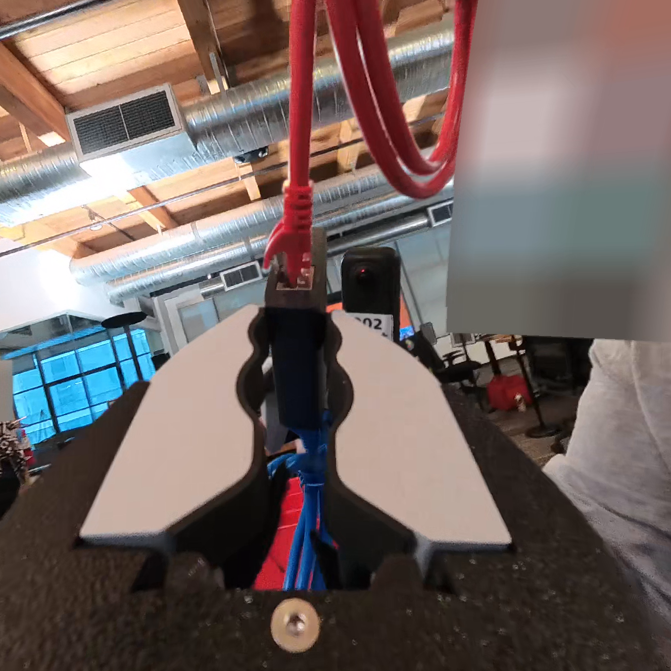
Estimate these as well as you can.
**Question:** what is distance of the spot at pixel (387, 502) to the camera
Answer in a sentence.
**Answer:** It's 0.069 metres away.

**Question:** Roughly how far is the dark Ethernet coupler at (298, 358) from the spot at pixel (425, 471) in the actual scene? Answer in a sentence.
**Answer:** My estimate is 0.062 metres.

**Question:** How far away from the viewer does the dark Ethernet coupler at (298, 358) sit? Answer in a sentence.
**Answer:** It's roughly 0.128 metres from the lens.

